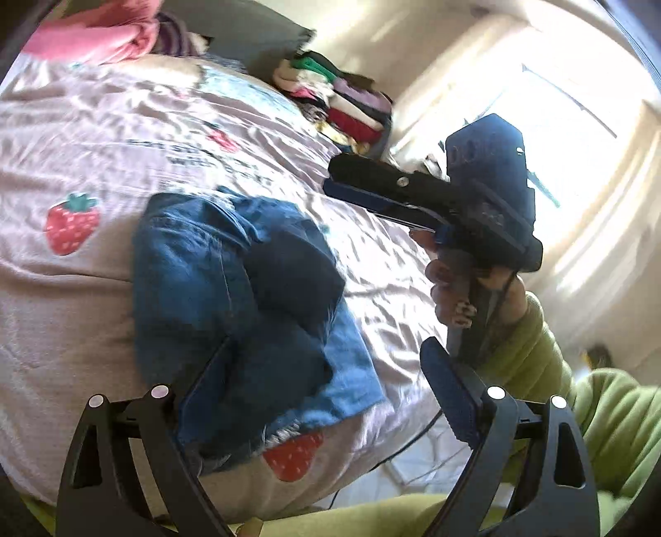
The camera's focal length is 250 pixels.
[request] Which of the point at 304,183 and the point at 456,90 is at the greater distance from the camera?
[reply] the point at 456,90
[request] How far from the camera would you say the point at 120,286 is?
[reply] 12.1 cm
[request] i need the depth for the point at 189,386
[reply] 7.1 cm
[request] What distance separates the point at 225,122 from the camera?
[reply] 39.2 cm
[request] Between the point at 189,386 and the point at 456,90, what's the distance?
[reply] 221.8 cm
